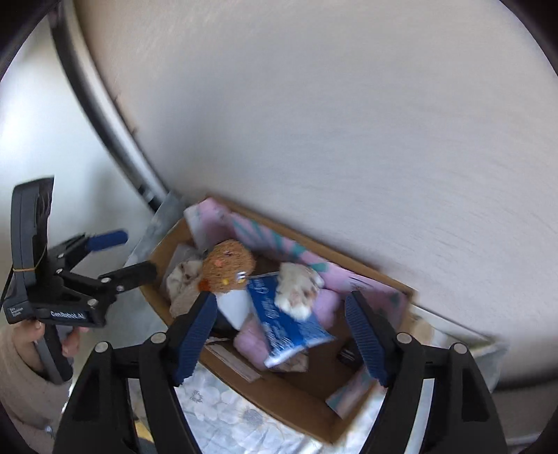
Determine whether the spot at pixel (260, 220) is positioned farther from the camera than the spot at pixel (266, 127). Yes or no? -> Yes.
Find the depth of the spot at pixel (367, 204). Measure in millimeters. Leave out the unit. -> 166
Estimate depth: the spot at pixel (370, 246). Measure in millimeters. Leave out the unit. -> 201
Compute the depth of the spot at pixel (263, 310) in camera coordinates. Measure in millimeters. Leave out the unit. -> 222
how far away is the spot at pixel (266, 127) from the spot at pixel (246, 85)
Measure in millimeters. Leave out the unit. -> 42
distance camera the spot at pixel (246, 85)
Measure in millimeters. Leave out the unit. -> 138
